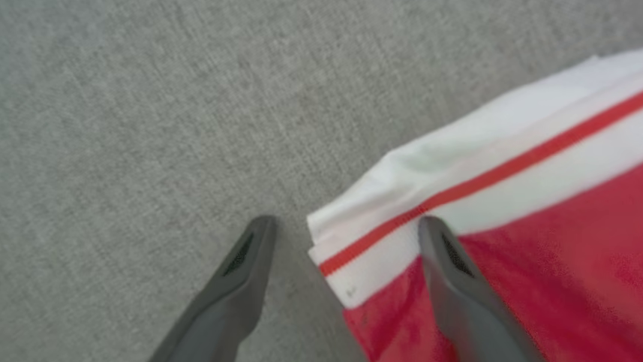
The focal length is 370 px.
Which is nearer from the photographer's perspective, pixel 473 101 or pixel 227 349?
pixel 227 349

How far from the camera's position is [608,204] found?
0.302 feet

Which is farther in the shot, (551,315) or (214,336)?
(551,315)

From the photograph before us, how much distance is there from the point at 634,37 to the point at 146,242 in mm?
145

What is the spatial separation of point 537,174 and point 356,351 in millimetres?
70

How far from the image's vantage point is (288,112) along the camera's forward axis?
0.315 feet

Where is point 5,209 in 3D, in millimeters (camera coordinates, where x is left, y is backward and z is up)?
(90, -106, -8)

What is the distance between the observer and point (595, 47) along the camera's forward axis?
0.311ft

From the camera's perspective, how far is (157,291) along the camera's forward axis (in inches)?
4.13

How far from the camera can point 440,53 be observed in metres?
0.094

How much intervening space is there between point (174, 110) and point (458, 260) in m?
0.081

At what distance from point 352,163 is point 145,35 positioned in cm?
6.1

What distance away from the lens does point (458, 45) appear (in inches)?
3.71

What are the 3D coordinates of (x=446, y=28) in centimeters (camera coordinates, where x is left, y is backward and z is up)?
(-3.2, -9.4, 3.9)

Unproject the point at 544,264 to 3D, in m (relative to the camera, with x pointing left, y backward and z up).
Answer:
(-0.061, -0.094, -0.023)

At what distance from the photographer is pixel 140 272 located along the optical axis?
105 millimetres

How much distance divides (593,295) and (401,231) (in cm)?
5.5

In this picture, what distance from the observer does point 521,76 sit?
0.095 m

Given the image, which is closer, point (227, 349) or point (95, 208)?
point (227, 349)

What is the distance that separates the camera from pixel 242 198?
0.326 feet

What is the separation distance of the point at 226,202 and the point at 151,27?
0.047m
